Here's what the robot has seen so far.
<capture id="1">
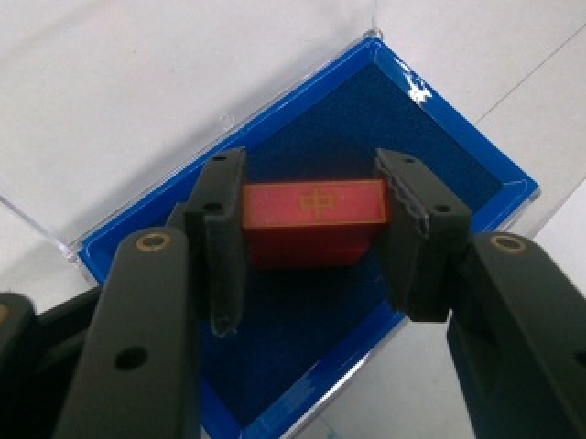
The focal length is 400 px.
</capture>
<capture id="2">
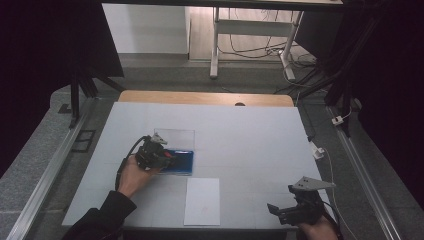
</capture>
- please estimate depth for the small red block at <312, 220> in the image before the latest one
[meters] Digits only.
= 0.10
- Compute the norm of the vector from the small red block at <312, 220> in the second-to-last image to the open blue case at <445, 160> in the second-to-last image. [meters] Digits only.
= 0.07
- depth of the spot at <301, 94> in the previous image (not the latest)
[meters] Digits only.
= 0.14
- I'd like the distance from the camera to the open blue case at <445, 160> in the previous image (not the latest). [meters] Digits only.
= 0.14
